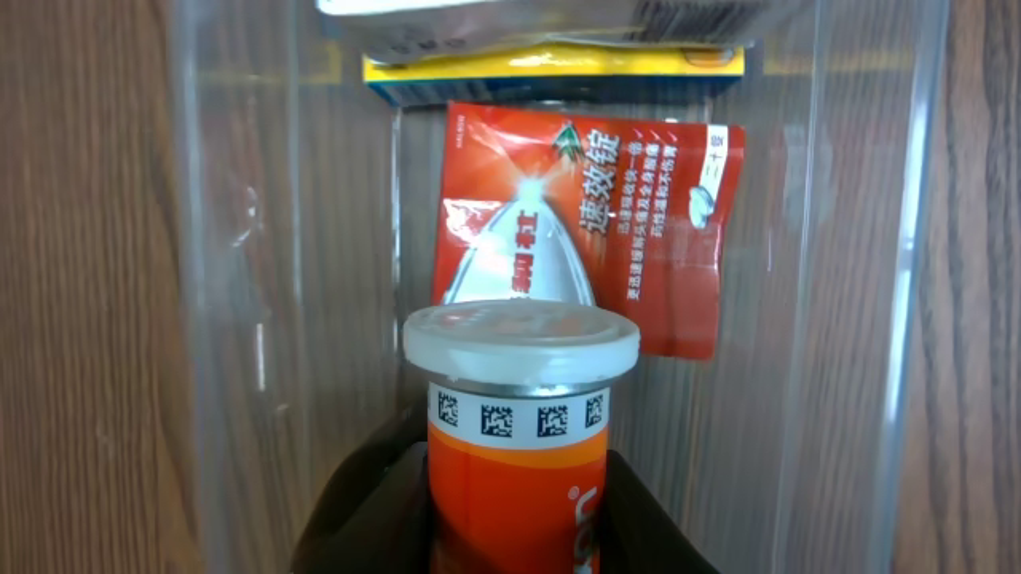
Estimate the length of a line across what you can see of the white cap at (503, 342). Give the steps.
Real size ≈ 3.6 cm
Endpoints: (402, 342), (638, 342)
Apparent size = 638 - 402 = 236 px
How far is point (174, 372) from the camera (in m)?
0.213
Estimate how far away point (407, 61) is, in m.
0.147
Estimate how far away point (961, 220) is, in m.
0.174
